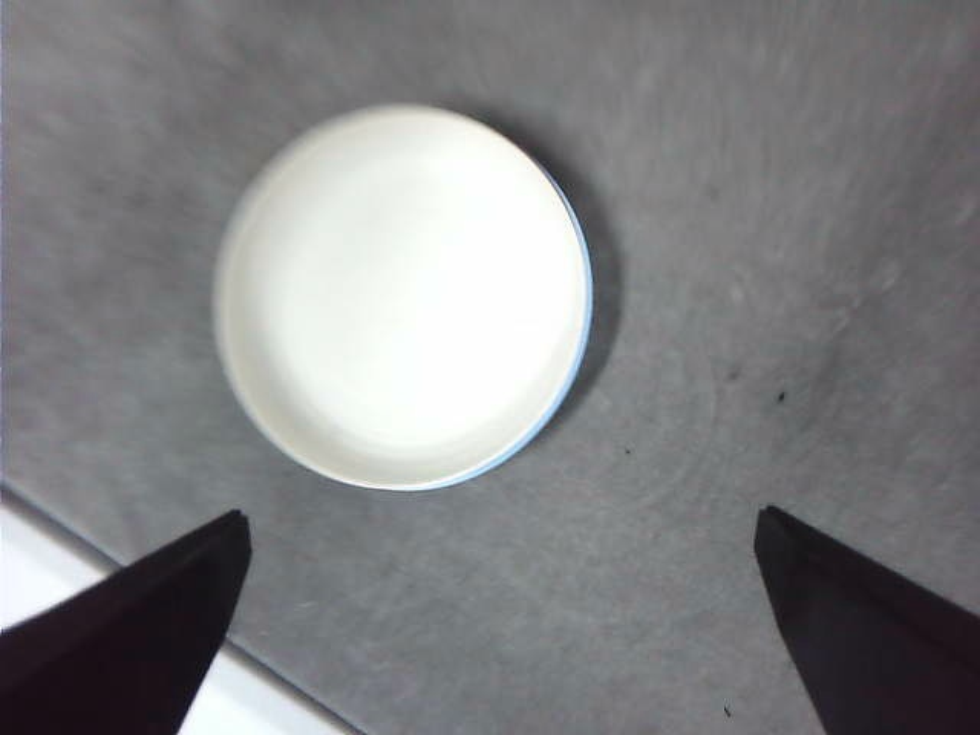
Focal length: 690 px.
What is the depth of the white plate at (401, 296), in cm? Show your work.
Physical span ≈ 20.9 cm
Opposite edges: (402, 106), (402, 490)
Apparent span = 490 - 106 = 384 px
Depth = focal length * physical span / apparent span = 690 * 20.9 / 384 = 37.6 cm
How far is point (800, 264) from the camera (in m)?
0.341
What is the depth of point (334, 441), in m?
0.381
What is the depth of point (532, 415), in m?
0.349
